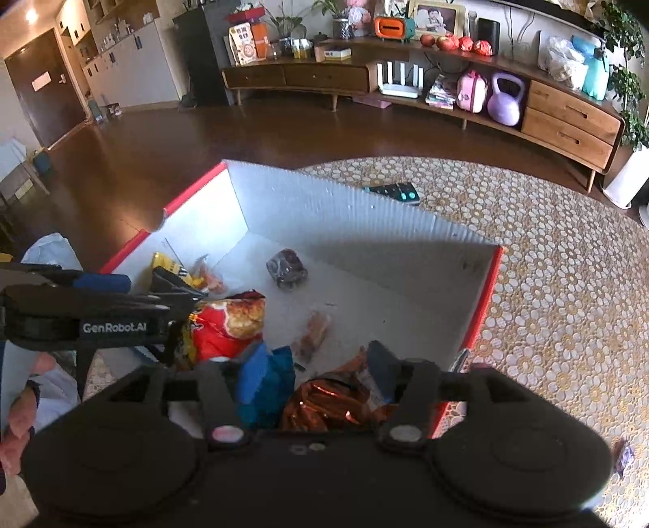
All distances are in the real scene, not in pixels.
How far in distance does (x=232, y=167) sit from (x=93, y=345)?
9.44 inches

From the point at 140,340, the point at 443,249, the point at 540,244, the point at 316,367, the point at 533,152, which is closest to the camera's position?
the point at 140,340

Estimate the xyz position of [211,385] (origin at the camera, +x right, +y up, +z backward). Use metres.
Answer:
(-0.030, -0.030, -0.078)

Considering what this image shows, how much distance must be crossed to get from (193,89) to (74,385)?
2481 mm

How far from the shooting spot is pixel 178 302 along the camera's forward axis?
6.75 inches

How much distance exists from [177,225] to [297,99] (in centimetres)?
202.4

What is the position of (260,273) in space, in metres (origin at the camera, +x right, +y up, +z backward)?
(-0.064, 0.005, -0.330)

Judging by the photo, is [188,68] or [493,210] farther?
[188,68]

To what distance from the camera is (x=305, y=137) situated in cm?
153.9

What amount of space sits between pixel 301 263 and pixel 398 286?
9.8 centimetres

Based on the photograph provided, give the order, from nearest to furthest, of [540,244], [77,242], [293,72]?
[540,244]
[77,242]
[293,72]

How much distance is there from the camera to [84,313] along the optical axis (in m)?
0.102

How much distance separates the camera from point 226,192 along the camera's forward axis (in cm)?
31.5

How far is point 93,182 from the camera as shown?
5.917 feet

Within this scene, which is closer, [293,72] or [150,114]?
[293,72]

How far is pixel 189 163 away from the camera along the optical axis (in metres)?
1.591

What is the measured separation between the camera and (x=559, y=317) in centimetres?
24.7

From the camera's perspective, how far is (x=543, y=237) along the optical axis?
0.314 metres

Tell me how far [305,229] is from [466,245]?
161 millimetres

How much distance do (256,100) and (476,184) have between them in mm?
2169

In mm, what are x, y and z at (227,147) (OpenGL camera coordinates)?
(-538, 771, -1619)

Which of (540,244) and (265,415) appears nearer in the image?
(265,415)

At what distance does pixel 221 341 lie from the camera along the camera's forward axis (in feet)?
0.728
